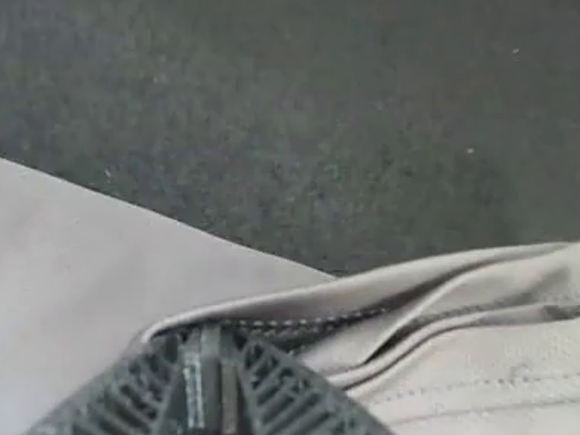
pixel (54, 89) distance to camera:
18cm
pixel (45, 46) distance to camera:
18cm
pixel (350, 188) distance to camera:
19cm
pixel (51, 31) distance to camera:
18cm
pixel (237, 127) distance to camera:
19cm
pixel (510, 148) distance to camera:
20cm
